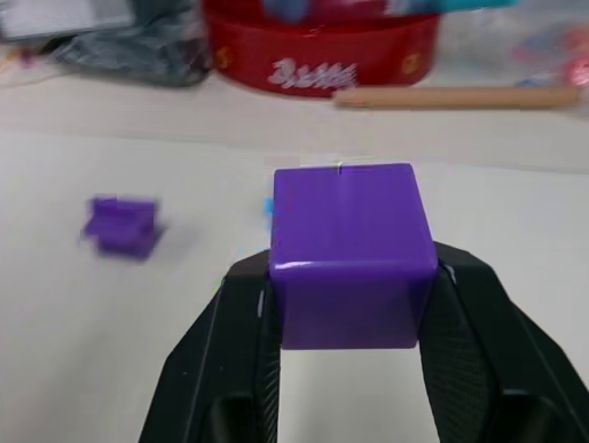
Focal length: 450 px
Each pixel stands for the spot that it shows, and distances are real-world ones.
spatial distance the spot at pixel (217, 47) to the spot at pixel (473, 380): 0.447 m
the purple block at pixel (350, 249) distance to camera: 0.078 m
viewer distance to the spot at pixel (217, 47): 0.450 m
viewer distance to the spot at pixel (440, 412): 0.072 m
the spot at pixel (473, 380) distance to camera: 0.062 m
